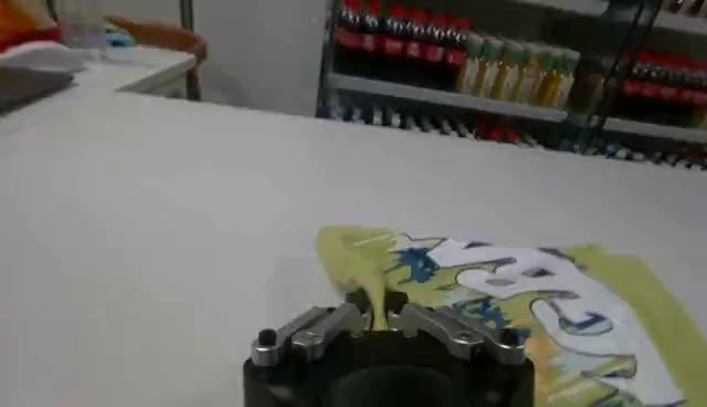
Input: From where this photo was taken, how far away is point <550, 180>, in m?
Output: 0.513
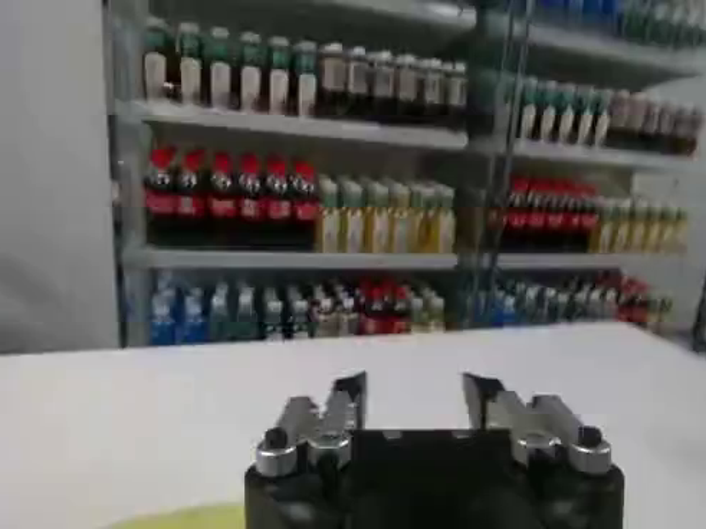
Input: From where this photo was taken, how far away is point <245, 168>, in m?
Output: 1.294
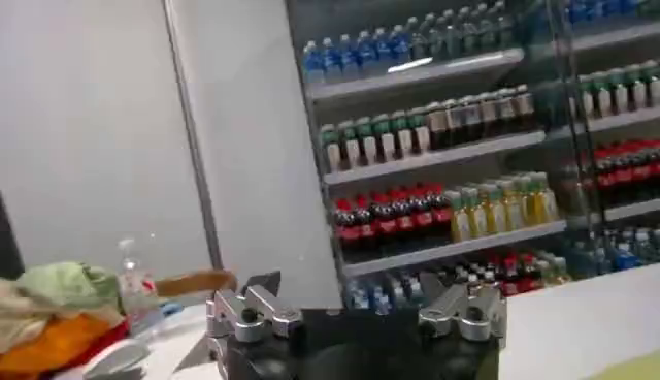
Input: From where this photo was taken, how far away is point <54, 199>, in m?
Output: 1.847
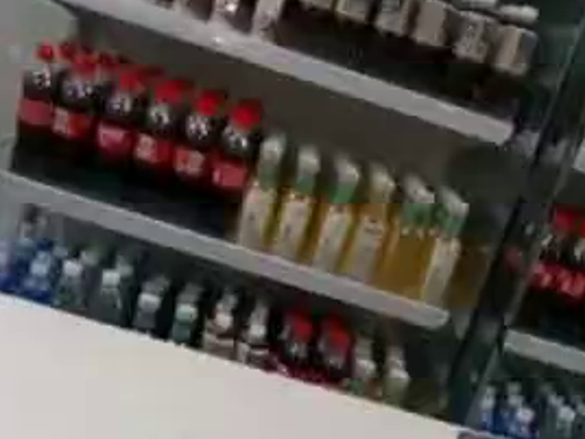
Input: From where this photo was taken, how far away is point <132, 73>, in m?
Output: 1.362
